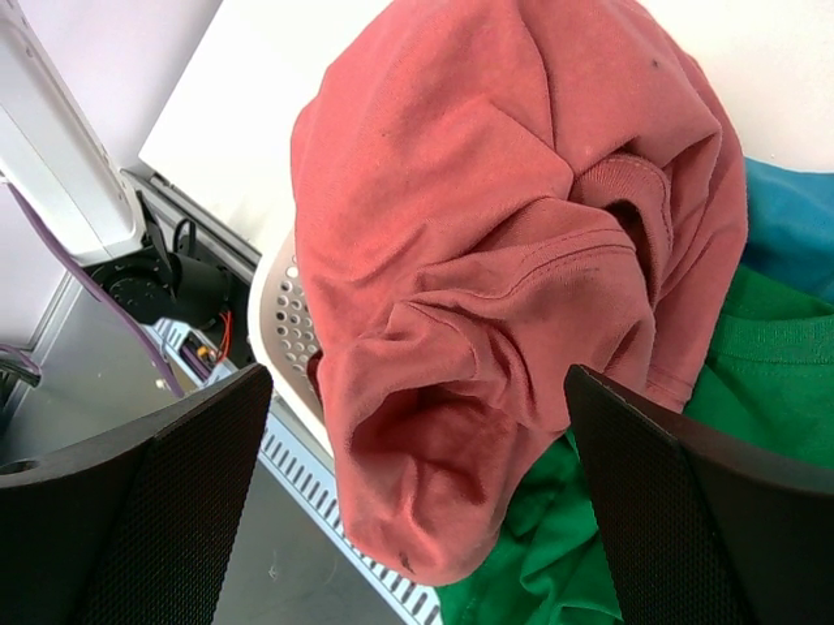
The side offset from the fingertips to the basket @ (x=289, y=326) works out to 0.100 m to the left.
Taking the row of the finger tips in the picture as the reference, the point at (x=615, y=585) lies below it.
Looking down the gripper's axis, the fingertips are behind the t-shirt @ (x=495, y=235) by 0.058 m.
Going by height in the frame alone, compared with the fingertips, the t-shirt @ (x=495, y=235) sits higher.
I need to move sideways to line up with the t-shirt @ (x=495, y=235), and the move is 0.028 m to the right.
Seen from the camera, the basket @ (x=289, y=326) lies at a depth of 0.390 m.
